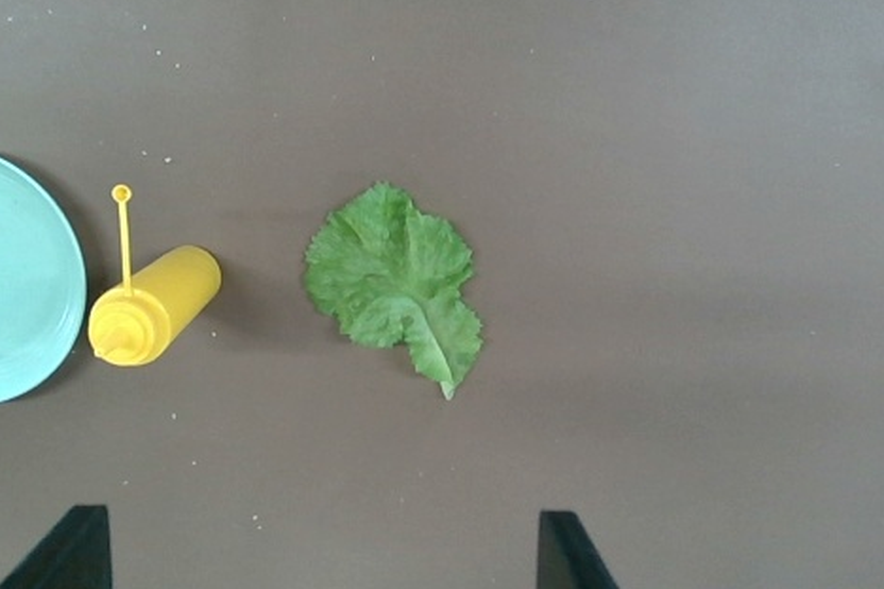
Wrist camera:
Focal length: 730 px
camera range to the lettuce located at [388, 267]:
21.5 inches
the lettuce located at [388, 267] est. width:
5.7 inches
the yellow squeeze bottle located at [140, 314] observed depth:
16.2 inches
